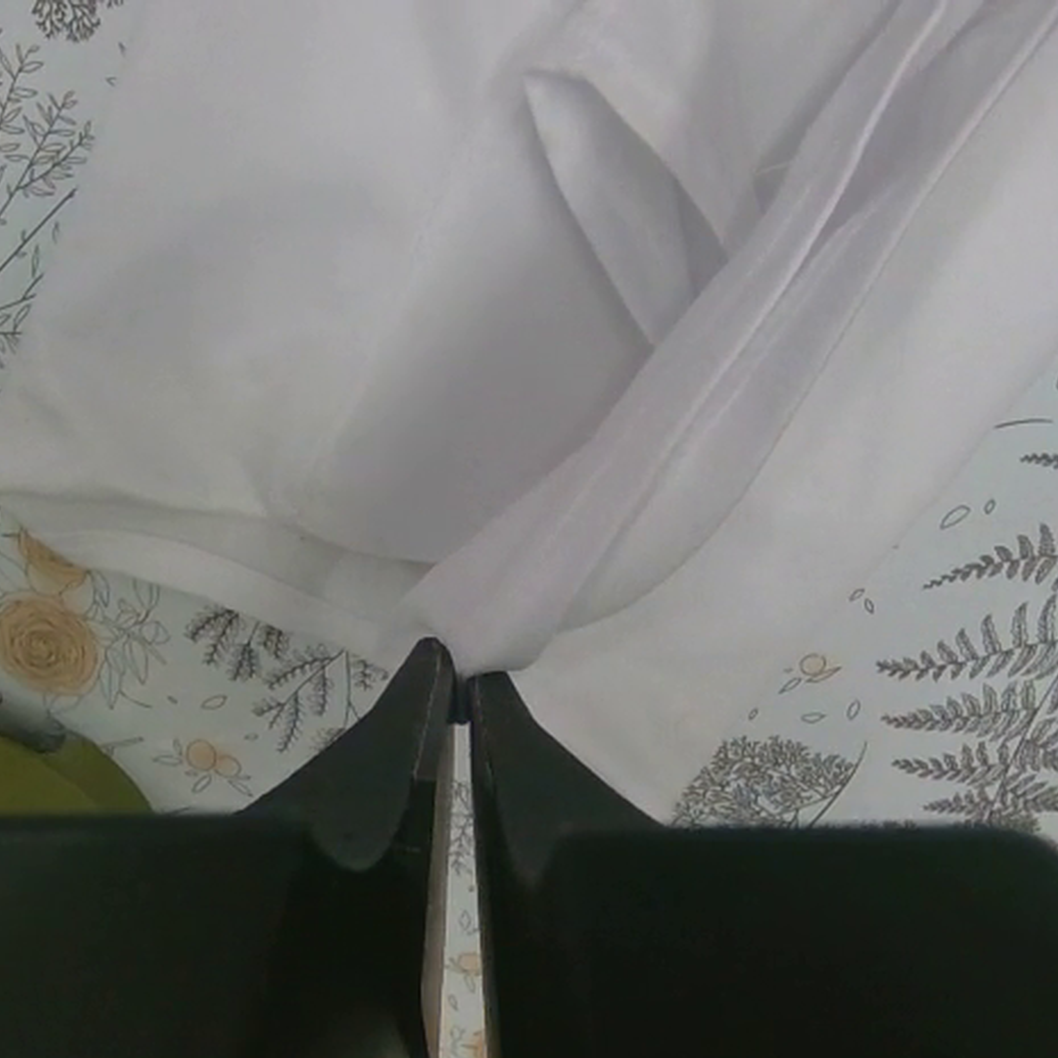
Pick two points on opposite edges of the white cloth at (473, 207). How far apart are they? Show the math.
Actual size ≈ 23.9 cm
Edges: (132, 59), (983, 429)
Size in pixels = sqrt((983 - 132)^2 + (429 - 59)^2) = 928 px
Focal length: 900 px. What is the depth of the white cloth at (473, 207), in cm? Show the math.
Distance from the camera = focal length * actual size / size in pixels = 900 * 23.9 / 928 = 23.2 cm
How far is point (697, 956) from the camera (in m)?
0.030
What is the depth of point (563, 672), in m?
0.274
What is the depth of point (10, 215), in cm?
24.2
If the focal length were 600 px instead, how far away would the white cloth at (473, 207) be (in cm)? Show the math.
Distance from the camera = focal length * actual size / size in pixels = 600 * 23.9 / 928 = 15.5 cm
